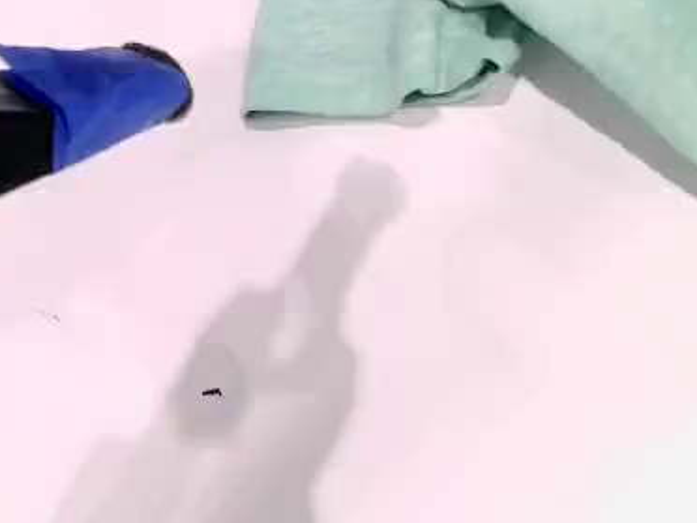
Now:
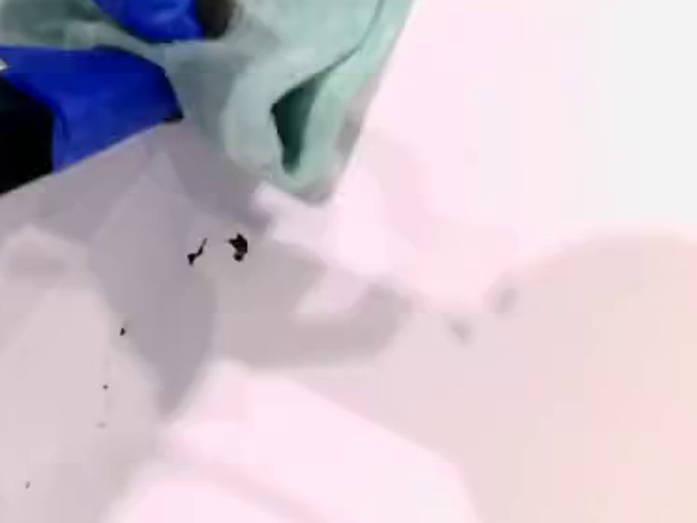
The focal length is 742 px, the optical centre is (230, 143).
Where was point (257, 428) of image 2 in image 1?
out of view
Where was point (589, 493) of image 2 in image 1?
out of view
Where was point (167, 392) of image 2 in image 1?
out of view
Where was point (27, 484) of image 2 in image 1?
out of view
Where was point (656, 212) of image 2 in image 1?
out of view
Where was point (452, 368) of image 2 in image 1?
out of view
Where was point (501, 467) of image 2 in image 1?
out of view
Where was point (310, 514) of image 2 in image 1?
out of view
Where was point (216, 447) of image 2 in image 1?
out of view
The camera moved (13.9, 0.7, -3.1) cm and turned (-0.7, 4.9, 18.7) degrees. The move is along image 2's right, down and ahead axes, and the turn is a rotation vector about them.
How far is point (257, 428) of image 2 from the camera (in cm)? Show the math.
Same point in image 1: out of view, so can't triangulate
Estimated depth ~ 8.7 cm
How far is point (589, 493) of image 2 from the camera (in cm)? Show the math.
Same point in image 1: out of view, so can't triangulate
Estimated depth ~ 6.7 cm
